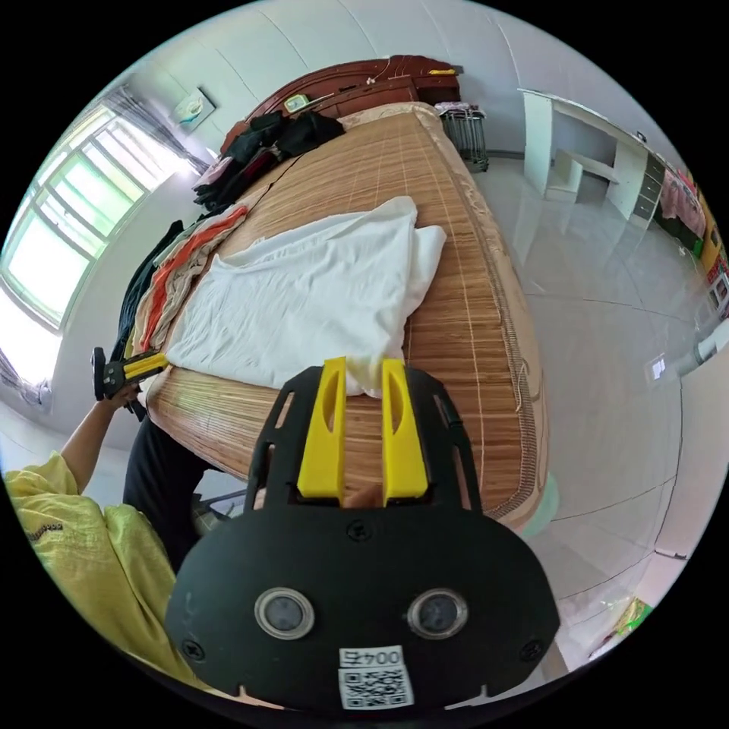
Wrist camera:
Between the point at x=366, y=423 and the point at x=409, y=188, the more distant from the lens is the point at x=409, y=188.
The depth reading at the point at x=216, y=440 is 24.5 centimeters.
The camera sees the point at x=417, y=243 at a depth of 25.2 centimeters.
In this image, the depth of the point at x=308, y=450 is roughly 6.9 centimeters.
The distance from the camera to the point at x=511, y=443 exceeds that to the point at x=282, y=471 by 8.2 centimeters.
